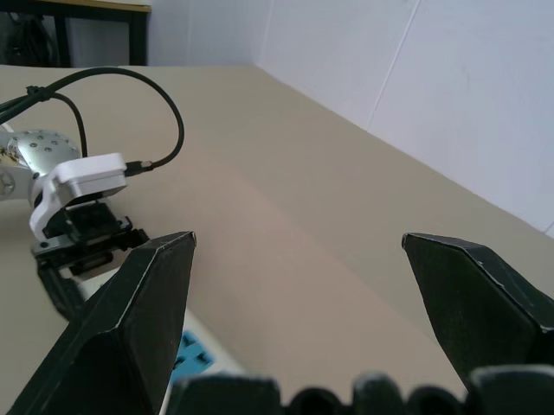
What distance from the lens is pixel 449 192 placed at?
0.663 m

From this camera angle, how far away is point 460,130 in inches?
26.33

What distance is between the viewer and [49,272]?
27.7cm

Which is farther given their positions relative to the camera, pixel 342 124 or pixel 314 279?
pixel 342 124

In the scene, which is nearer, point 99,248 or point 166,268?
point 166,268

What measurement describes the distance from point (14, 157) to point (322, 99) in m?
0.712

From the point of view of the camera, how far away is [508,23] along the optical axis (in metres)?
0.576

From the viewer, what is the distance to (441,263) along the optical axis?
0.083 m

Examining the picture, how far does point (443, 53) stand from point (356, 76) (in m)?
0.190

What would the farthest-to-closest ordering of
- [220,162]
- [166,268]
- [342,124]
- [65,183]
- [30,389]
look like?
[342,124], [220,162], [65,183], [166,268], [30,389]

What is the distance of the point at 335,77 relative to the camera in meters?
0.824

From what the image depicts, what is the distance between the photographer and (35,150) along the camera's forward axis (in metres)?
0.298

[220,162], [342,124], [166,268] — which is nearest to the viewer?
[166,268]

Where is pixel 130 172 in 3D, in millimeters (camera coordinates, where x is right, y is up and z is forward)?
(-120, 29, 289)

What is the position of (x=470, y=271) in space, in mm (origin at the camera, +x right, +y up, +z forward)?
(42, -14, 73)

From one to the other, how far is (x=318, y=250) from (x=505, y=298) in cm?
36.7

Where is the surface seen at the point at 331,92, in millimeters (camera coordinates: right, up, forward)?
(146, 279, 842)

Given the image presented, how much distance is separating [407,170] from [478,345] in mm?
674

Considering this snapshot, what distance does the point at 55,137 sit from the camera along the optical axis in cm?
31.9

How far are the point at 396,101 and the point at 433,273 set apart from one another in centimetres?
73.5

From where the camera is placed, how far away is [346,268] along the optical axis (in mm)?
414

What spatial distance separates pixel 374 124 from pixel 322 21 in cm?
27.5

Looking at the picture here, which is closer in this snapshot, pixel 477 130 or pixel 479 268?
pixel 479 268
